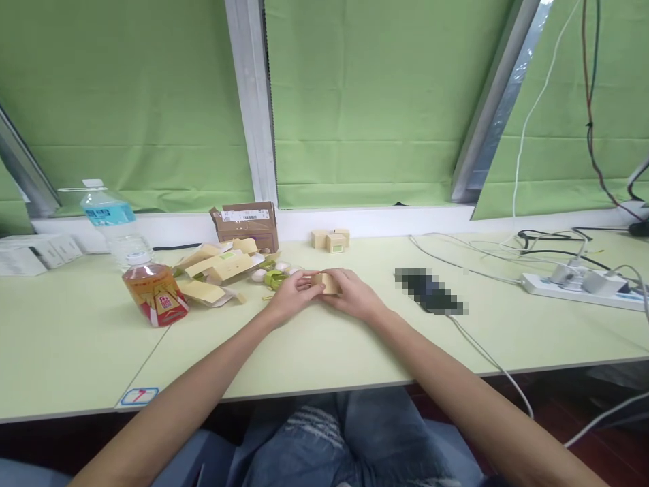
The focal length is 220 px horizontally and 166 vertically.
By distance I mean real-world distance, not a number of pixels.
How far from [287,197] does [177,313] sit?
63.4cm

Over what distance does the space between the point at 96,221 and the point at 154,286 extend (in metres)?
0.33

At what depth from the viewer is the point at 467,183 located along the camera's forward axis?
3.047 ft

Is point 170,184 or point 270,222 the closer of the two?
point 270,222

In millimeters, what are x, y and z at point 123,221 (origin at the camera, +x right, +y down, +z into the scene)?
(-497, -73, 493)

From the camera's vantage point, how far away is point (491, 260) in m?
0.72

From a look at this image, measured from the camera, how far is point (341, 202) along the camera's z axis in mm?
902

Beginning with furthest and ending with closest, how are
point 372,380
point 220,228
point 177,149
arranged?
point 177,149, point 220,228, point 372,380

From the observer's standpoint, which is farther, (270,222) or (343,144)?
(343,144)

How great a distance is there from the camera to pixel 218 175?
73.7cm

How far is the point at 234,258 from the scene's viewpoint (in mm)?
503

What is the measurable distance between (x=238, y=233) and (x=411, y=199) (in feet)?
2.41

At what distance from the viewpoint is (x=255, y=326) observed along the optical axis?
0.33 metres

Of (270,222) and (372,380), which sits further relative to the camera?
(270,222)

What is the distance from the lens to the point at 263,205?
0.68m

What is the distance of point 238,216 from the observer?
0.59 m

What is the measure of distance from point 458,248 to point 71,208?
4.604 feet

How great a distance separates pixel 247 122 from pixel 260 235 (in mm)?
461

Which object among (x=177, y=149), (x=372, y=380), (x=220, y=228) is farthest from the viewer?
(x=177, y=149)

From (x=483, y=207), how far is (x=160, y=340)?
1116 millimetres

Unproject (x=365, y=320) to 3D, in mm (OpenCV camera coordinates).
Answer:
(70, 179, 395)

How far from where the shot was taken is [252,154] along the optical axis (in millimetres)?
690

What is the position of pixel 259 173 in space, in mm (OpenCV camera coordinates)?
(-225, -317, 724)
